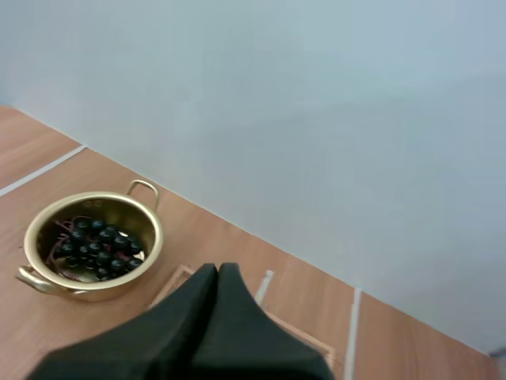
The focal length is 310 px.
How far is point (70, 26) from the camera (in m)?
0.487
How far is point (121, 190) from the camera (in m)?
0.574
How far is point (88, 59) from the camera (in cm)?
51.2
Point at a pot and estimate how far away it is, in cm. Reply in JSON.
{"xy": [118, 209], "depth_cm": 47.0}
